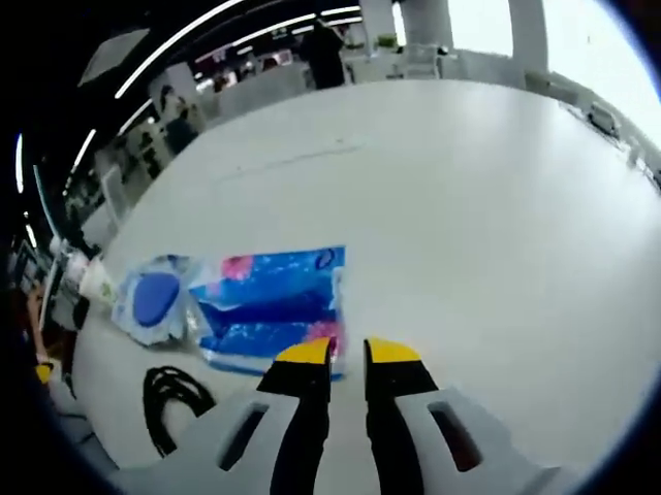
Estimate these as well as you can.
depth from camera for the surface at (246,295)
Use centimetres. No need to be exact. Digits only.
15
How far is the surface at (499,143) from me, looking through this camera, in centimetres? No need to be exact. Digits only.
26
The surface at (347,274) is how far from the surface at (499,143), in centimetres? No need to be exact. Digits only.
33
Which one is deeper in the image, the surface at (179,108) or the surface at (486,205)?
surface at (179,108)
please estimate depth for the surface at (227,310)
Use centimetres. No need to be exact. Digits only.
15
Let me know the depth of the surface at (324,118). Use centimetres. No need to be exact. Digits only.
44
